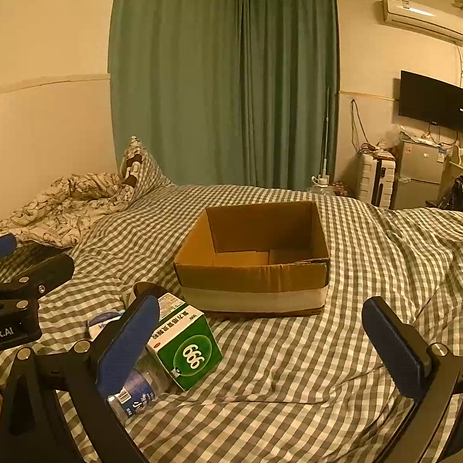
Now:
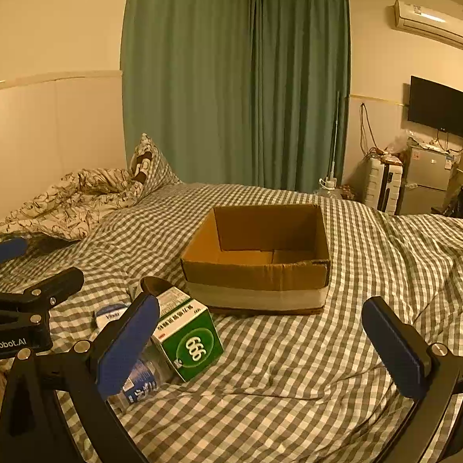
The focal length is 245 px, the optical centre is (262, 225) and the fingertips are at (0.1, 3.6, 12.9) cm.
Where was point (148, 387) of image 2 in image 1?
[147, 398]
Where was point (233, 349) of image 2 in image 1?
[232, 354]
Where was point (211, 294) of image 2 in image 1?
[207, 298]
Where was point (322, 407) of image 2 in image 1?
[328, 411]
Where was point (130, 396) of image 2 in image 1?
[128, 408]
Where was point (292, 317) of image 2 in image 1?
[292, 318]
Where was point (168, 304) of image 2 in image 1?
[163, 311]
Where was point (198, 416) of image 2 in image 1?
[199, 427]
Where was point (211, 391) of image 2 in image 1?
[212, 400]
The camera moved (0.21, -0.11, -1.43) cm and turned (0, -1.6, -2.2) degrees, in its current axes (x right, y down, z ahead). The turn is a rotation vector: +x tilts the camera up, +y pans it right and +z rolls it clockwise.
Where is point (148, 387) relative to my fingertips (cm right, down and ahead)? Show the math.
In image 1: (147, 398)
Lens distortion: too large to triangulate
Depth ≈ 22.6 cm
Right of the camera ≈ -13.8 cm
Down from the camera ≈ 19.9 cm
Offset = (right, down, depth) − fingertips = (-13.8, 19.9, 22.6) − (0.1, 3.6, 12.9) = (-13.9, 16.3, 9.7) cm
Is that point where the fingertips would close? no
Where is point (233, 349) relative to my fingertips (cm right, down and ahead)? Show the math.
In image 1: (232, 354)
Lens distortion: too large to triangulate
Depth ≈ 31.2 cm
Right of the camera ≈ -4.1 cm
Down from the camera ≈ 17.5 cm
Offset = (right, down, depth) − fingertips = (-4.1, 17.5, 31.2) − (0.1, 3.6, 12.9) = (-4.2, 13.9, 18.3) cm
Is that point where the fingertips would close? no
